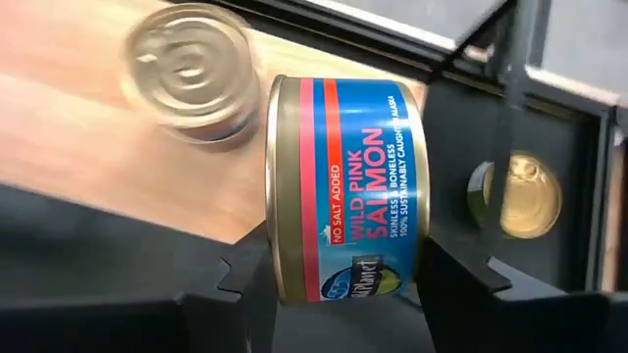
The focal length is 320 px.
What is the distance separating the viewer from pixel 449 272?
0.224ft

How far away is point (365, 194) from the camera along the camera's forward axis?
0.08 meters

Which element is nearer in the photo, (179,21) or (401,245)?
(401,245)

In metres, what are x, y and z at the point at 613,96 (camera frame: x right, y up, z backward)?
(0.353, 0.097, -0.381)

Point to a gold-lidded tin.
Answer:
(525, 197)

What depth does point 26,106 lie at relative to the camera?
268 mm

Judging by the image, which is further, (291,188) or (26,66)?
(26,66)

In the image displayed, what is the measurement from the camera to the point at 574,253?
0.35 meters

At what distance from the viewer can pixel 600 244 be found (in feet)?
1.13

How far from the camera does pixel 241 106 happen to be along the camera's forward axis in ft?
0.69

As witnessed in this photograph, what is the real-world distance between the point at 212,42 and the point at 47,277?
0.867 feet

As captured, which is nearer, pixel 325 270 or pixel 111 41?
pixel 325 270

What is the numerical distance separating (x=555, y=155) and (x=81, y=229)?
0.51 meters

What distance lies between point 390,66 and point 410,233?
31.6cm

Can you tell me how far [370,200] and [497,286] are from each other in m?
0.03

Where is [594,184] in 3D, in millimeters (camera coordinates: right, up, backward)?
(309, -9, -357)

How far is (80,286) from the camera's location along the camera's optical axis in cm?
28.9

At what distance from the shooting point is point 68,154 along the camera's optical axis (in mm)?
267
